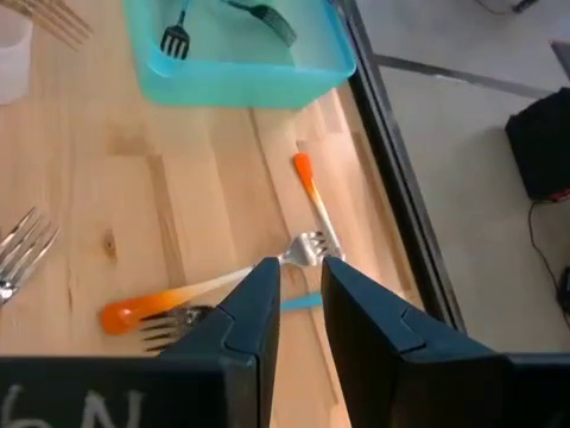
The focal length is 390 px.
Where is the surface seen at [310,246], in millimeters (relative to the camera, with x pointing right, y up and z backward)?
(21, -27, -327)

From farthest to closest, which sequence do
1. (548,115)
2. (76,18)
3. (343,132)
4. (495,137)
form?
(495,137) > (548,115) > (343,132) > (76,18)

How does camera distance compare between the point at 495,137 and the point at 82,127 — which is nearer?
the point at 82,127

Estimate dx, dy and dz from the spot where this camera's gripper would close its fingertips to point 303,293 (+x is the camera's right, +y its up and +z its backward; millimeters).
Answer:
(8, -48, -215)

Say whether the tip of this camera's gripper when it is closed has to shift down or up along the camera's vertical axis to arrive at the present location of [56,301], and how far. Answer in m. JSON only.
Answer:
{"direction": "down", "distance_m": 0.037}

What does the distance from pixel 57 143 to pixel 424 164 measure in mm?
1816

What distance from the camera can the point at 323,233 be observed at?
1.158 ft

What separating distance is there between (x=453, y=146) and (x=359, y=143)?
1820 mm

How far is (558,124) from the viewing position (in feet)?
6.770

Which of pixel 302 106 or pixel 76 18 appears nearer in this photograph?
pixel 76 18

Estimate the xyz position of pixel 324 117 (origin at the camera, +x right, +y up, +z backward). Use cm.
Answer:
(4.1, 10.1, -40.7)

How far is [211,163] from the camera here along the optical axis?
0.322 m

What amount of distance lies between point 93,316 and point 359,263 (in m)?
0.228

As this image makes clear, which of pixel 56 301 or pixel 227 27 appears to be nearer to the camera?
pixel 56 301

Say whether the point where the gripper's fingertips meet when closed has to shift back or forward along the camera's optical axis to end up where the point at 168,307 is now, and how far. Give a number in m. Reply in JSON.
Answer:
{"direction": "forward", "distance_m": 0.150}

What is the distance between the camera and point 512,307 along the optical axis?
1832 mm

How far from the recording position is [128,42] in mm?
320

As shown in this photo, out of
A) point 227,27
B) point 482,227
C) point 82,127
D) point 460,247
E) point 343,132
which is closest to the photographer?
point 82,127

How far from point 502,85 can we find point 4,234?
2927 mm

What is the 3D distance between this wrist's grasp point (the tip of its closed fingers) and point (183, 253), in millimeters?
194

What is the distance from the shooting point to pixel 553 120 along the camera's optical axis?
2087 millimetres

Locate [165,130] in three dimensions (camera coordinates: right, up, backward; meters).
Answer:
(-0.097, 0.068, -0.311)

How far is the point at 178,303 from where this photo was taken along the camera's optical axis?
0.871 ft

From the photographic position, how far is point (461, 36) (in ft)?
8.200

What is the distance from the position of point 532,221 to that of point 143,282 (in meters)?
2.389

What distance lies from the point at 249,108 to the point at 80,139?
151mm

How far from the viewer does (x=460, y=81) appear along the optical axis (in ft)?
7.544
